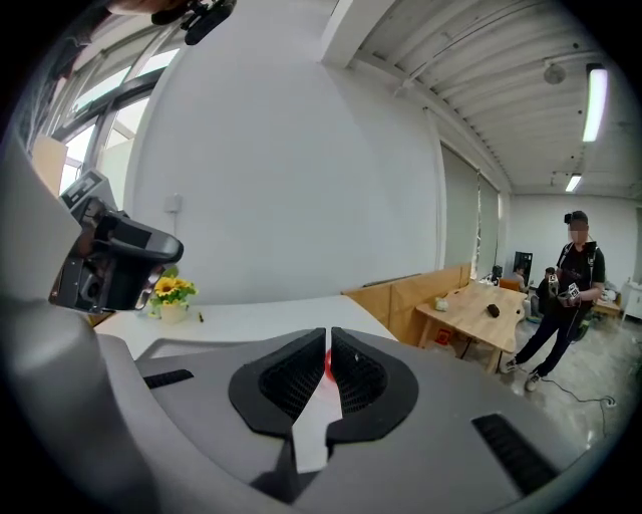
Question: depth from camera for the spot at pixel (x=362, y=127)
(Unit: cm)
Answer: 81.8

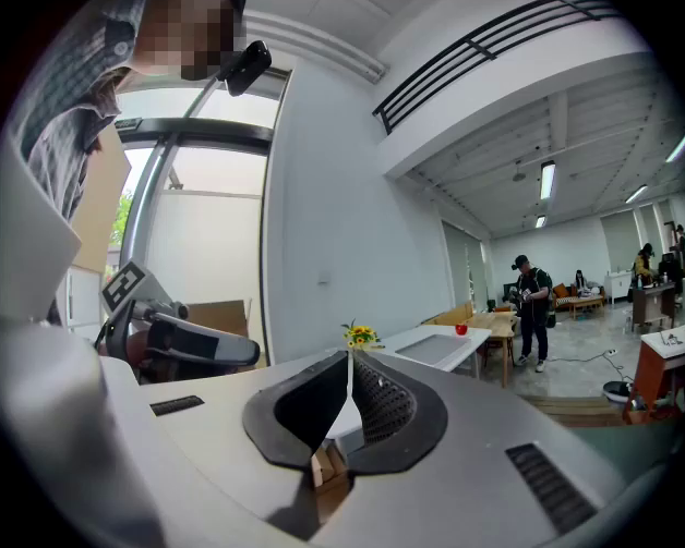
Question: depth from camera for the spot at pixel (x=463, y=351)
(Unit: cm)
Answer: 64.2

